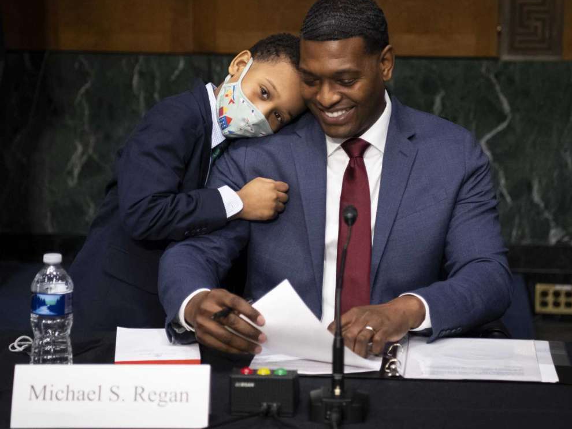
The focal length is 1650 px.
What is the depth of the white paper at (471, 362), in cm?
281.2
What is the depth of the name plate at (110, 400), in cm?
246.6
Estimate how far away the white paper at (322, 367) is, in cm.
276.3
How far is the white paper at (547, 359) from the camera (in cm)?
280.4
